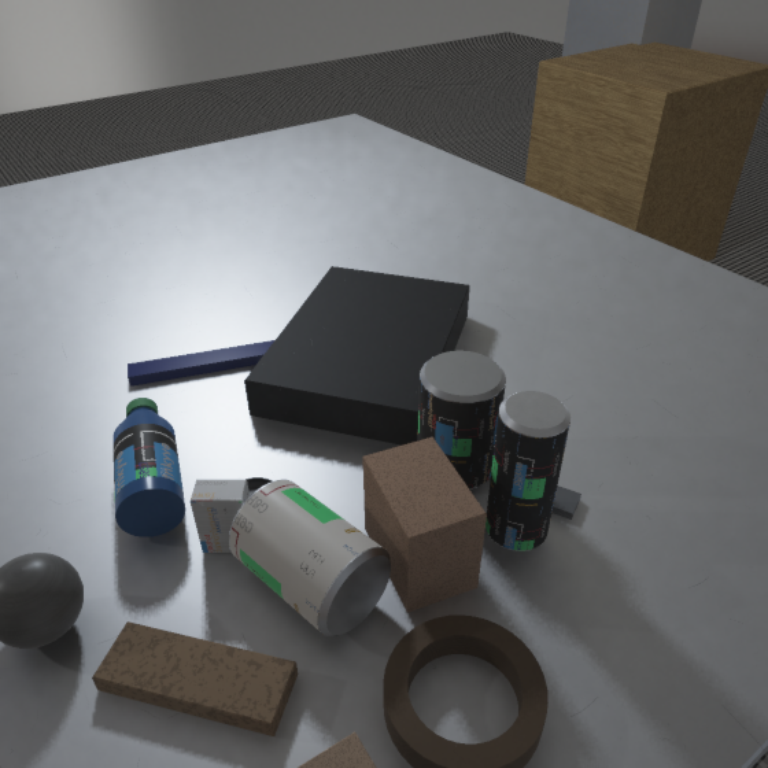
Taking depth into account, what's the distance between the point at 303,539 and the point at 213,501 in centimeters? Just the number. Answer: 9.0
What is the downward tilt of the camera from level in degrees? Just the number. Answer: 37
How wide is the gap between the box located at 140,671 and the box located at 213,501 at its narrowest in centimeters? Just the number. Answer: 8.3
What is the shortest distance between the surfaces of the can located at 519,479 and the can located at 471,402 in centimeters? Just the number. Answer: 2.9
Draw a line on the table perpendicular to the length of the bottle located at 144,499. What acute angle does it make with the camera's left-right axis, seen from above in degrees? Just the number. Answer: 18
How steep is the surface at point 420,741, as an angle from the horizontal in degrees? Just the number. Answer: 1
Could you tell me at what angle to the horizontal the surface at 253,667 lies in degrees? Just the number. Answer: 0
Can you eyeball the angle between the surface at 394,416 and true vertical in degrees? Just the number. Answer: 0
